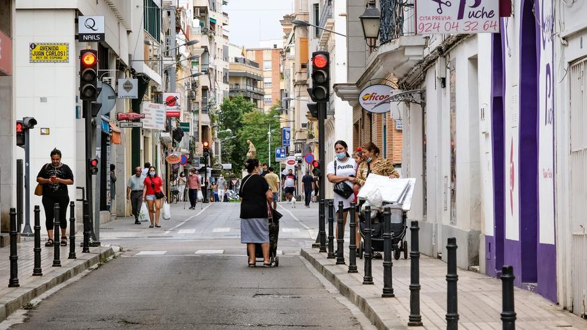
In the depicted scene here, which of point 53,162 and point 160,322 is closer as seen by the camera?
point 160,322

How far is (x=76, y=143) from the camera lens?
118 ft

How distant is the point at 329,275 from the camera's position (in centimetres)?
1783

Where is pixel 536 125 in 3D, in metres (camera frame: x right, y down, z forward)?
(2.81, -0.46, 14.64)

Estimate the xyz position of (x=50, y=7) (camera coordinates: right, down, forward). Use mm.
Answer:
(-6623, -4316, 34873)

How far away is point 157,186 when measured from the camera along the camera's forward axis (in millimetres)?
36734

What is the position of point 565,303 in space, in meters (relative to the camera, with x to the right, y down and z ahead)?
(2.65, 1.35, 12.31)

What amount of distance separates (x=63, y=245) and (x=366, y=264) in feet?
33.7

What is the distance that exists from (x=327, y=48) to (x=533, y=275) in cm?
5666

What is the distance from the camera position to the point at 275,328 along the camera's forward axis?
1175 cm

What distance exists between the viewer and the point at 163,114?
2079 inches

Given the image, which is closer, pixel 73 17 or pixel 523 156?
pixel 523 156

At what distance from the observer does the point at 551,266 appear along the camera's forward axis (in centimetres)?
1324

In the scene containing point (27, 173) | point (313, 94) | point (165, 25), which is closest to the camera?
point (313, 94)

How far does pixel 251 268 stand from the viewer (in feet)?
65.5

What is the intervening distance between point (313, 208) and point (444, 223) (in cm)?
3686

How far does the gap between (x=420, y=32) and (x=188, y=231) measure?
2086 cm

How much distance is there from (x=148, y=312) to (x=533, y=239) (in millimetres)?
4648

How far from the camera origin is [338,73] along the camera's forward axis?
209 feet

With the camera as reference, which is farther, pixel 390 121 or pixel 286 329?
pixel 390 121

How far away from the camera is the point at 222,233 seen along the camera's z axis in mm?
33297

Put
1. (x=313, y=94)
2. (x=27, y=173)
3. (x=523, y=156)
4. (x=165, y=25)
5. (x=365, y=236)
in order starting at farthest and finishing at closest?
(x=165, y=25)
(x=27, y=173)
(x=313, y=94)
(x=365, y=236)
(x=523, y=156)

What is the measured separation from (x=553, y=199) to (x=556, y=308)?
4.37 feet
